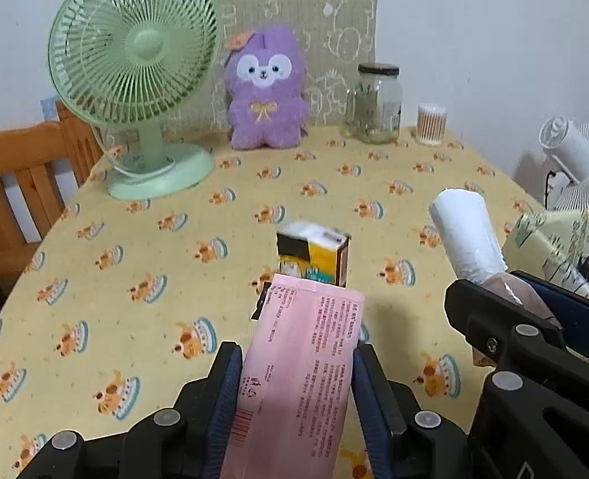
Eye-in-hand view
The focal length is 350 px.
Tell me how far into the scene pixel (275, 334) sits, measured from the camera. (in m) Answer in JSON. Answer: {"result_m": 0.122}
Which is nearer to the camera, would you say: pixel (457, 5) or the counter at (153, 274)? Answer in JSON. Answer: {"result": "counter at (153, 274)"}
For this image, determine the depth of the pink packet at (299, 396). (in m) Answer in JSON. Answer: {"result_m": 0.106}
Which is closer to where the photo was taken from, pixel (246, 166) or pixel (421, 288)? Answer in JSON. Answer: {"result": "pixel (421, 288)"}
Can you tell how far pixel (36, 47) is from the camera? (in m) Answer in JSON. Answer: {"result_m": 0.474}
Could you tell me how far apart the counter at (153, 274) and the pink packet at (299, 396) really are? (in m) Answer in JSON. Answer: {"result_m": 0.257}
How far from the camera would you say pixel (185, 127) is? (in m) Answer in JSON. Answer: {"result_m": 0.646}
